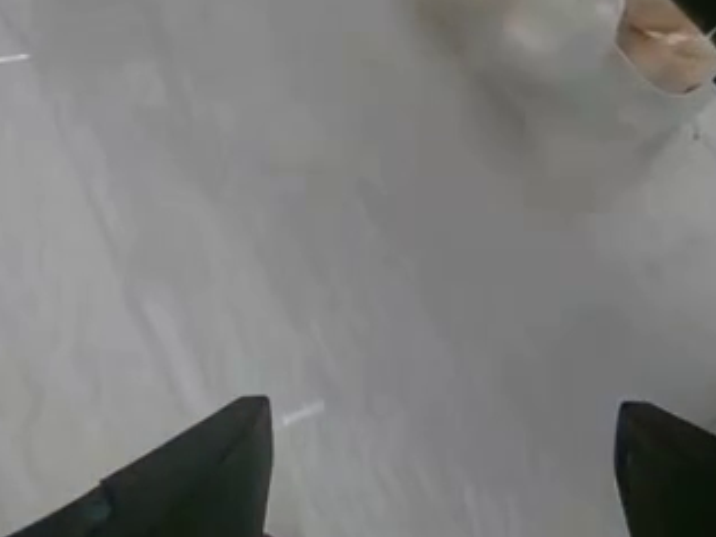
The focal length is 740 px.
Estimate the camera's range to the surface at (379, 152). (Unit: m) Its depth is about 0.326 meters.
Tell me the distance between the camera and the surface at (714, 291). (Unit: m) 0.350 meters or so.
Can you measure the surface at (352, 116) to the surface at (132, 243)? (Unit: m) 0.115 meters
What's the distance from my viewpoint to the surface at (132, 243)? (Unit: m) 0.271 meters.
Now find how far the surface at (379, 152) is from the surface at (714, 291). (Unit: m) I'd say 0.176 meters.
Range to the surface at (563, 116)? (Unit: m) 0.373 meters or so.
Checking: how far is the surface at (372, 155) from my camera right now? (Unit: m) The depth is 0.325 meters.
